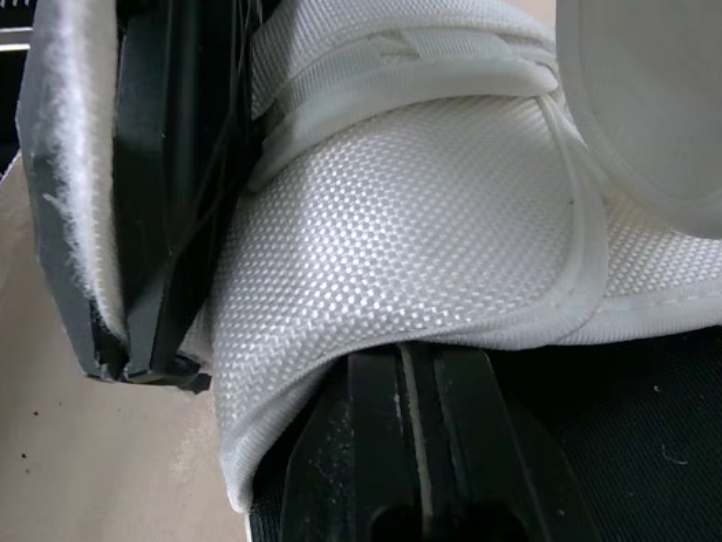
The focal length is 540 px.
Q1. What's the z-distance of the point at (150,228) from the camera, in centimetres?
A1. 6.5 cm, roughly.

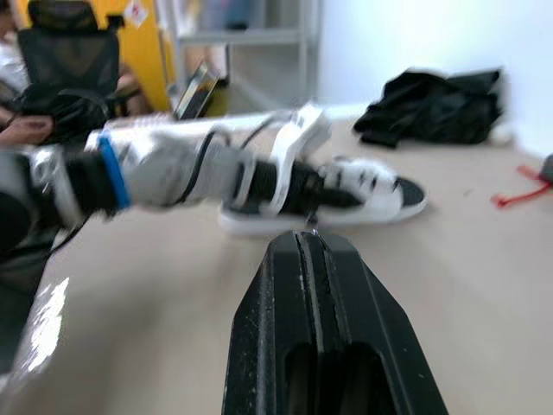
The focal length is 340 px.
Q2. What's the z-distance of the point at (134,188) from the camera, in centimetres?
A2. 28.8 cm, roughly.

